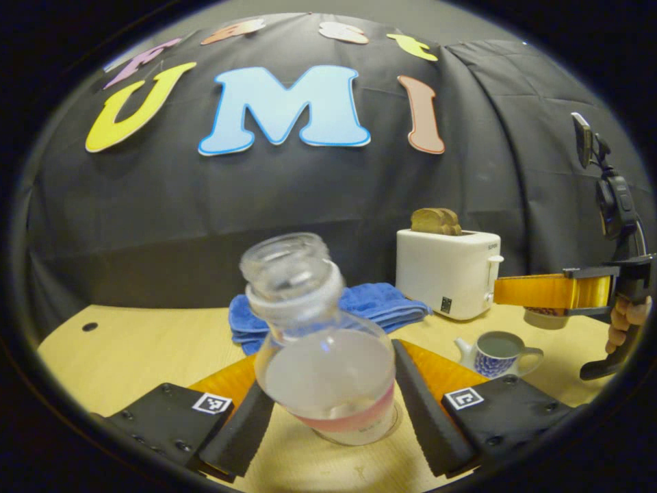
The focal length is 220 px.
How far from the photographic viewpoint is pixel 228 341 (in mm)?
323

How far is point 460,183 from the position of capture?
1.815 feet

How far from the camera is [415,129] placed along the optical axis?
49.1 cm

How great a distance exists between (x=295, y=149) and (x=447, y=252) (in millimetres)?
377

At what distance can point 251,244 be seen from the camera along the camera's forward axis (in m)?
0.43

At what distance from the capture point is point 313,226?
45.1 cm

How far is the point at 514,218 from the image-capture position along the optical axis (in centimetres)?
54.0

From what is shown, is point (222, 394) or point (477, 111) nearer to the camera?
point (222, 394)

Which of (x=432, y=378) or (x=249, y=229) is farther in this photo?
(x=249, y=229)

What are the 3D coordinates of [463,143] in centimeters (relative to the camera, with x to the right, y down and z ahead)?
(44.5, -39.1, 54.6)

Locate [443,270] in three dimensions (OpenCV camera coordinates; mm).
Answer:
(215, 51, 366)

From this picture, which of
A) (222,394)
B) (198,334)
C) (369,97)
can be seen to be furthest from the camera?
(369,97)

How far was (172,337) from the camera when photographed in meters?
0.30

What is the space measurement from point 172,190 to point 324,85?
45.3 cm

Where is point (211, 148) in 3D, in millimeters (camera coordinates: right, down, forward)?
(-243, -232, 363)

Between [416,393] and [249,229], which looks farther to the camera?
[249,229]

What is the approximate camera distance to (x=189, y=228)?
15.15 inches

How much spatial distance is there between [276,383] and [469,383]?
0.09 m

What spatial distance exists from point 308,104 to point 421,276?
504mm

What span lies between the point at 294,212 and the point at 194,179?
23.2 cm

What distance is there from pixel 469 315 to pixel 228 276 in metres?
0.50

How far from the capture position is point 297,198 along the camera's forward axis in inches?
16.99

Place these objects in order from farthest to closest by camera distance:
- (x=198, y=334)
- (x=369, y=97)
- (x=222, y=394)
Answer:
1. (x=369, y=97)
2. (x=198, y=334)
3. (x=222, y=394)
